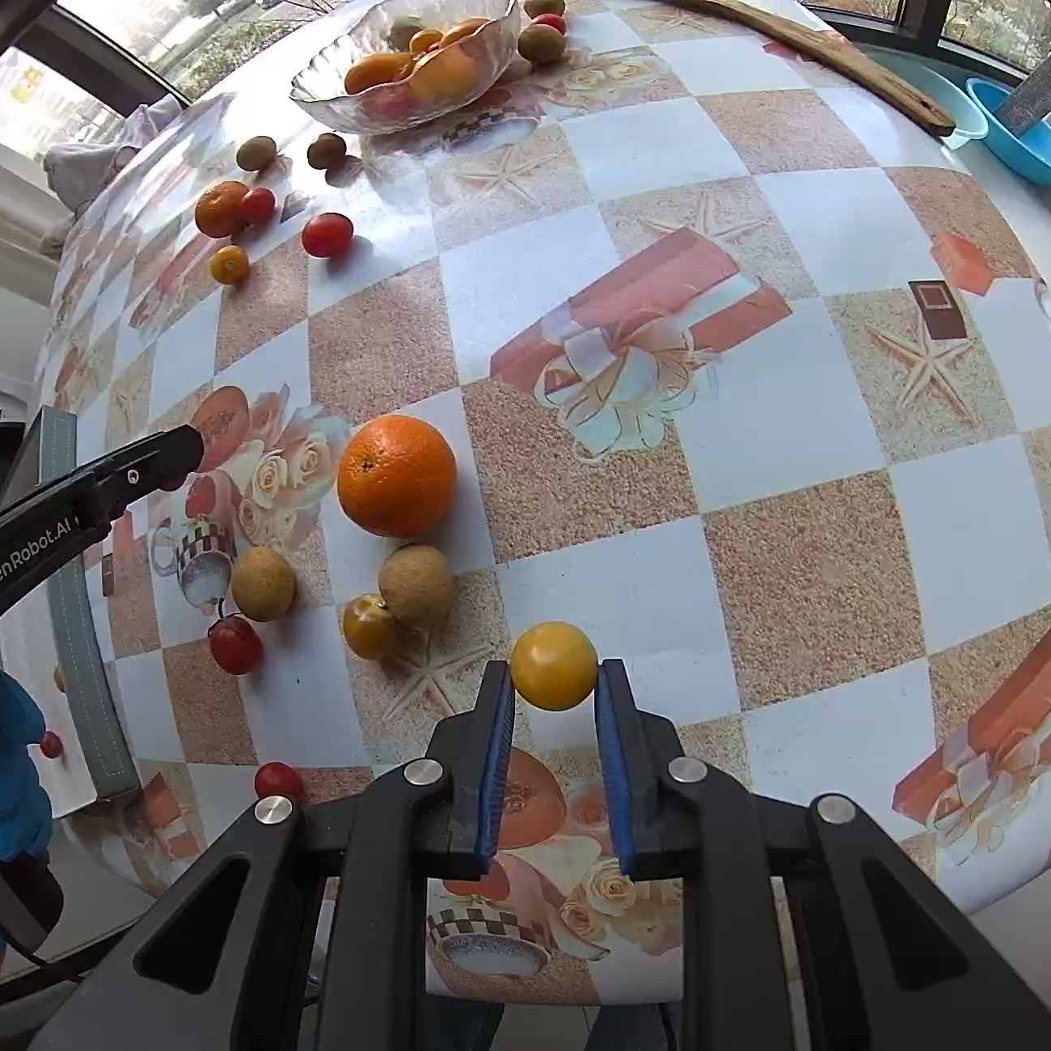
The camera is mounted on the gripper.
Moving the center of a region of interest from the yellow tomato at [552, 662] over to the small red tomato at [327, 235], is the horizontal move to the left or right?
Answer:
left
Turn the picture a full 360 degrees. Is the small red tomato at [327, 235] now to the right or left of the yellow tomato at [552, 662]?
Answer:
left
